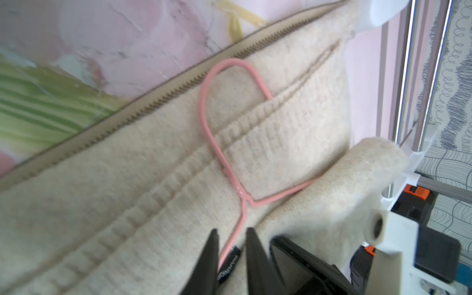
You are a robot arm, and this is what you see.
Question: In a straight line, how far is the black label from the fingertips?
Answer: Approx. 5.7 cm

